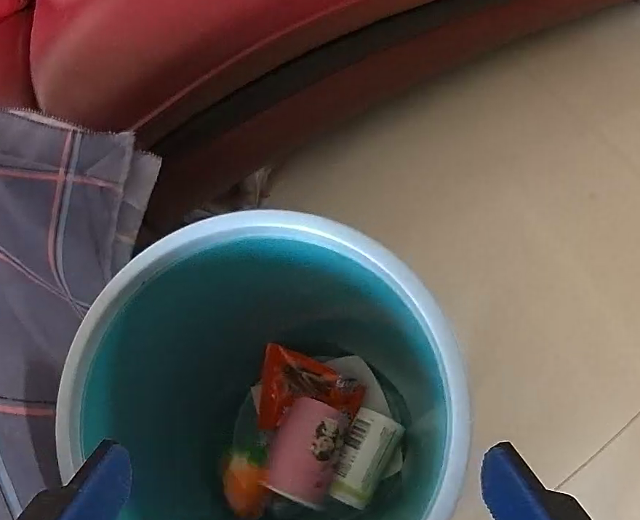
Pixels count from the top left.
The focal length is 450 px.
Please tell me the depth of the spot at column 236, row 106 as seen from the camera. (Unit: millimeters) 517 millimeters
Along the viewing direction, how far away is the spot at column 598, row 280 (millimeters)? 606 millimeters
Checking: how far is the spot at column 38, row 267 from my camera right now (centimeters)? 37.5 centimeters
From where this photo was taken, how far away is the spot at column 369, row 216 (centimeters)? 71.8 centimeters
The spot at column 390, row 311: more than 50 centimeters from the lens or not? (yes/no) no
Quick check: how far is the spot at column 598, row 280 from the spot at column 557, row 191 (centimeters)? 16.7 centimeters
